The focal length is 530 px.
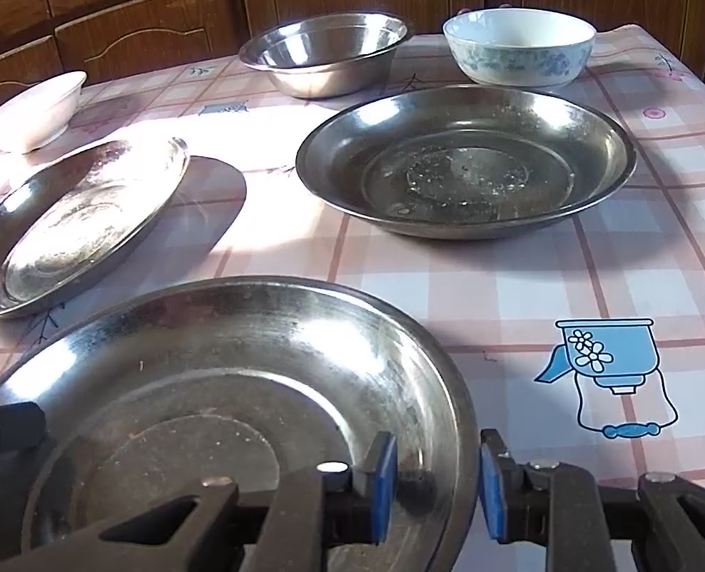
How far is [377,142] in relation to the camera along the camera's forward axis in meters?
0.386

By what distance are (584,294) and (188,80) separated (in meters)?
0.536

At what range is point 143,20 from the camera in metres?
0.800

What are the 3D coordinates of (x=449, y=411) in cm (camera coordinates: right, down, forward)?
(2.8, 3.6, 14.9)

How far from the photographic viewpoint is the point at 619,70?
0.442m

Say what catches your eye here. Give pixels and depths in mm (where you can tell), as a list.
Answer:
- steel plate (215, 386): 209 mm
- steel bowl (325, 50): 526 mm
- blue-patterned bowl (518, 47)
- white bowl (33, 111)

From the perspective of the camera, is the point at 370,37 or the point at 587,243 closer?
the point at 587,243

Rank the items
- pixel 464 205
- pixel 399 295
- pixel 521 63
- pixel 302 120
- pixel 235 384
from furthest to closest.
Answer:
pixel 302 120
pixel 521 63
pixel 464 205
pixel 399 295
pixel 235 384

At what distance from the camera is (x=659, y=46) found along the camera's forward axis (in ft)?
1.606

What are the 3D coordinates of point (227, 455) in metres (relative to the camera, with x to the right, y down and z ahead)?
(-0.046, 0.060, 0.183)

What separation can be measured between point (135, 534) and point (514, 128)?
37.6cm

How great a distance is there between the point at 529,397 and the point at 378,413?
68 mm

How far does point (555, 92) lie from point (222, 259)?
324 millimetres

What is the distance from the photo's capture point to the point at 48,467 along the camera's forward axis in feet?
0.581

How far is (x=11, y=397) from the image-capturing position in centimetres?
18.4

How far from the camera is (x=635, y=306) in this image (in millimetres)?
231

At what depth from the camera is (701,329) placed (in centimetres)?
21.3

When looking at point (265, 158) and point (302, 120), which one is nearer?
point (265, 158)
